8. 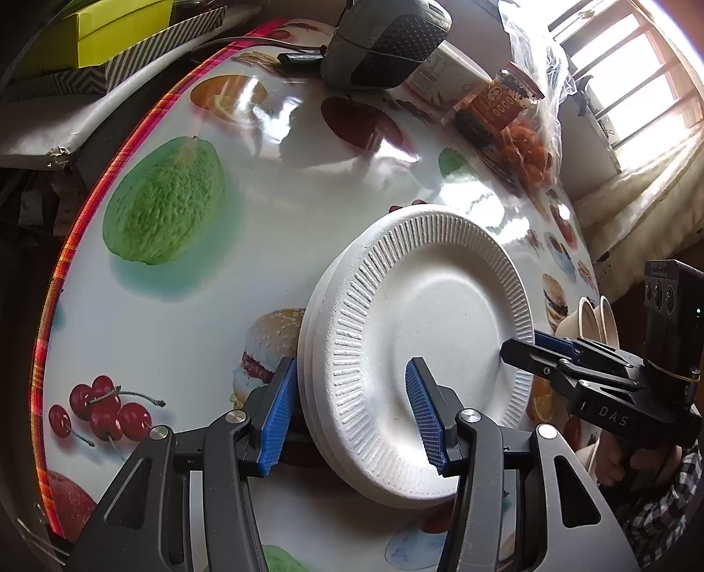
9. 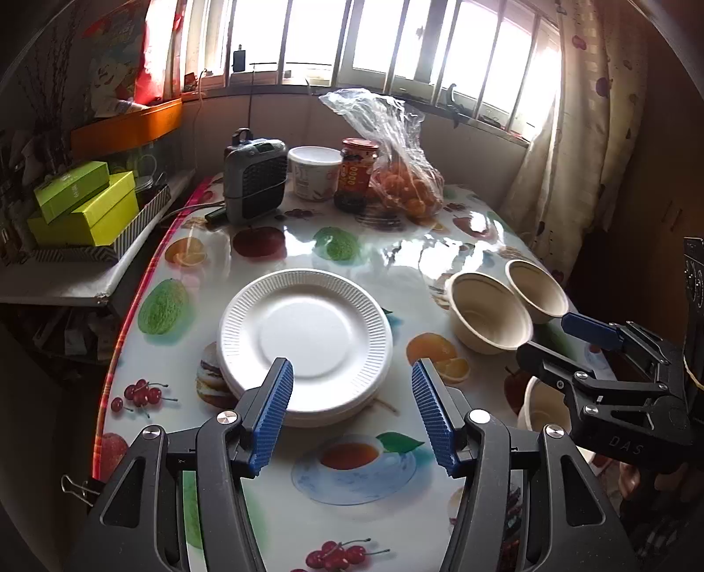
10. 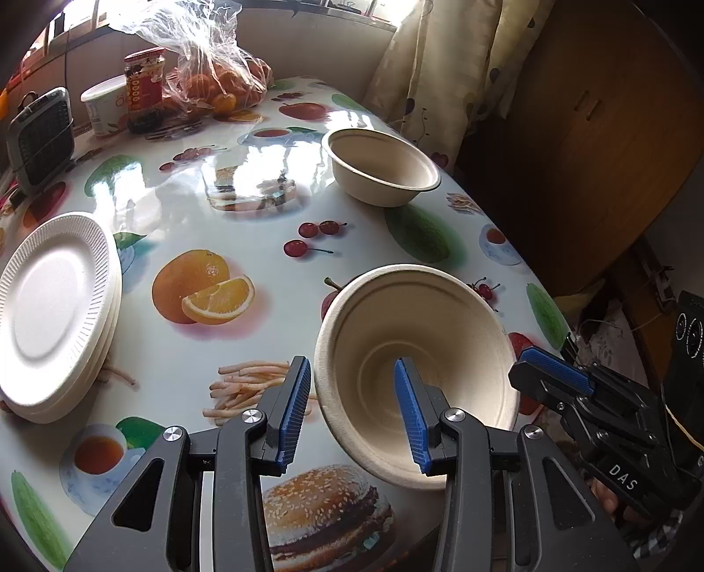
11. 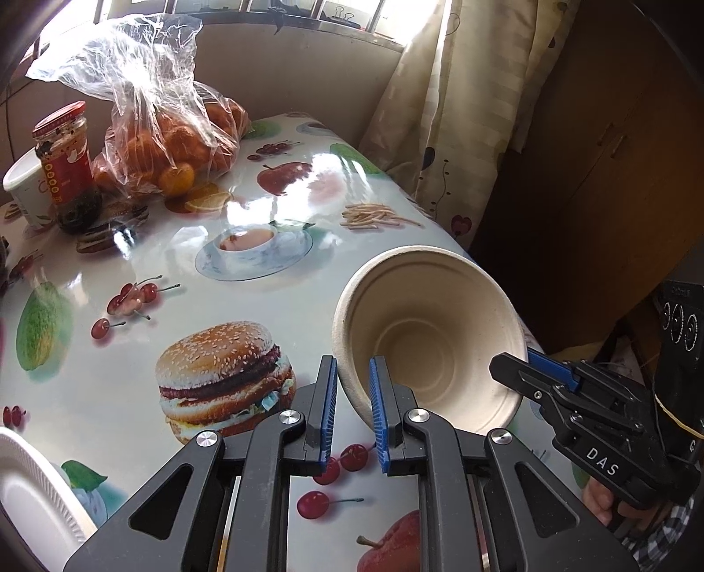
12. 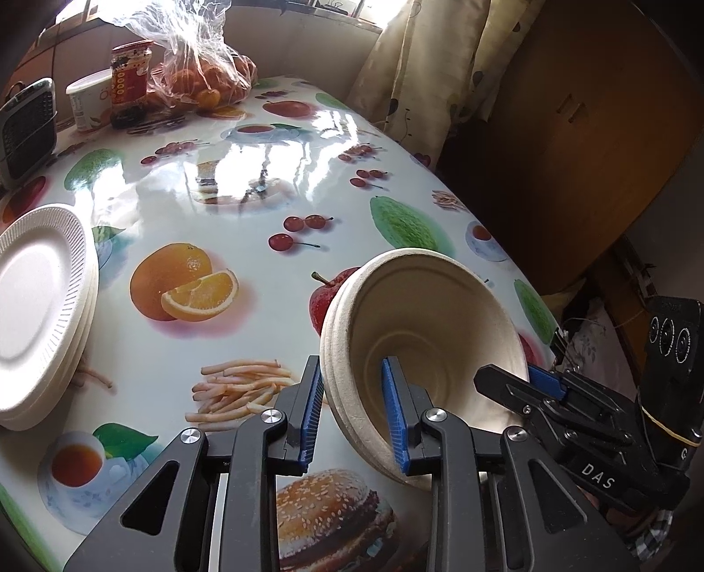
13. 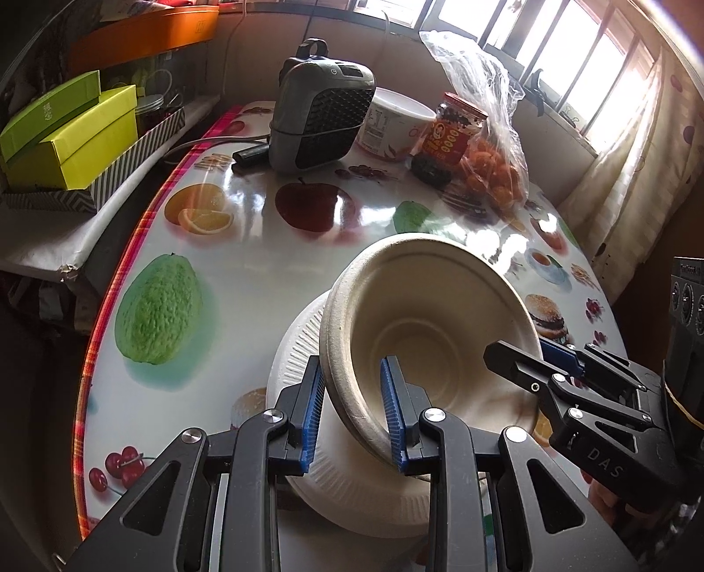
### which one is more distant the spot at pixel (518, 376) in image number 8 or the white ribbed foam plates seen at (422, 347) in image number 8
the spot at pixel (518, 376) in image number 8

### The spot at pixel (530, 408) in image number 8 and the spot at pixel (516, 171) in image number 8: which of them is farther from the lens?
the spot at pixel (516, 171) in image number 8

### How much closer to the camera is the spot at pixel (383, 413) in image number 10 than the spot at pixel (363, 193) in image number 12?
12.5 centimeters

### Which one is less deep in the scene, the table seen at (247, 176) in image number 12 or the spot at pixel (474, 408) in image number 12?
the spot at pixel (474, 408) in image number 12

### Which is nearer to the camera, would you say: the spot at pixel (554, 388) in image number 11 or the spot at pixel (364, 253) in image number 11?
the spot at pixel (554, 388) in image number 11

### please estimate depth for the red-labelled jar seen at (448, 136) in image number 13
29.1 centimeters

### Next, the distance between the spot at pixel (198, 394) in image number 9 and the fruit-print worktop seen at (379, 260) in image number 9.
30.4 centimeters

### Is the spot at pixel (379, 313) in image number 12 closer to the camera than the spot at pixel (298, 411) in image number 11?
no

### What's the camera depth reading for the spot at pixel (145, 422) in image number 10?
11.9 centimeters

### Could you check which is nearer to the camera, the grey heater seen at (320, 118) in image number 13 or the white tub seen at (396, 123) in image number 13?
the grey heater

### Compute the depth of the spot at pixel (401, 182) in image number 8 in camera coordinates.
20.0 centimeters

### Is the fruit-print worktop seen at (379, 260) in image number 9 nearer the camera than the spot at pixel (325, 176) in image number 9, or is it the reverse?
the fruit-print worktop seen at (379, 260) in image number 9

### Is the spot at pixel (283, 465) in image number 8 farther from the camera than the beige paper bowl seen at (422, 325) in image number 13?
no

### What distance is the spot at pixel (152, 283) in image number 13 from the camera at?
16.8 centimeters

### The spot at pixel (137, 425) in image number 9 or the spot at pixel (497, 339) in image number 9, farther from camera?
the spot at pixel (497, 339) in image number 9

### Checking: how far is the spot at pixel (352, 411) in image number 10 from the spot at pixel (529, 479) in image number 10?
11.2 centimeters

